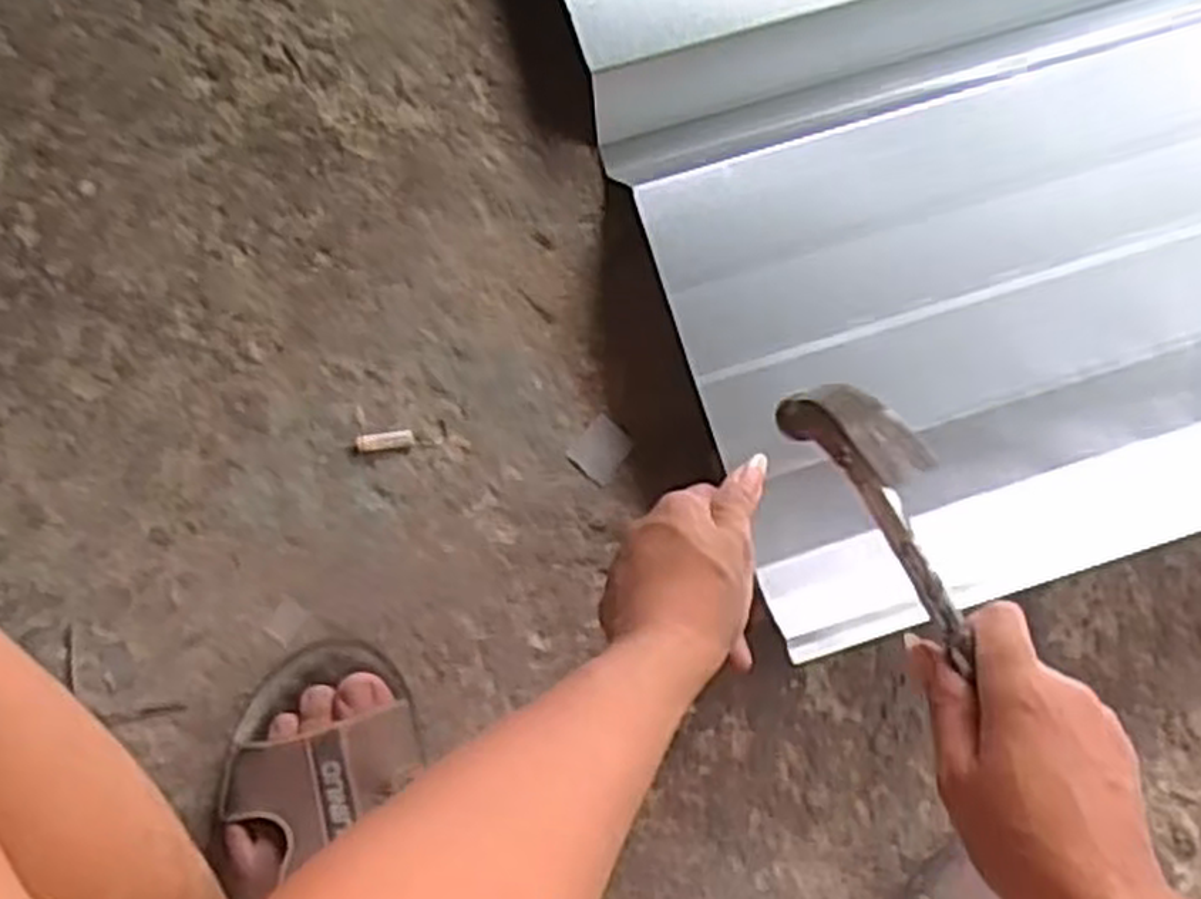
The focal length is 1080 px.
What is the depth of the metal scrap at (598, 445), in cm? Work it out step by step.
Opposite edges: (579, 472), (622, 429)
Actual size ≈ 3.4 cm
Apparent size = √((622 - 579)² + (472 - 429)²) = 61 px
Depth = focal length × actual size / apparent size = 1080 × 3.4 / 61 = 60.2 cm
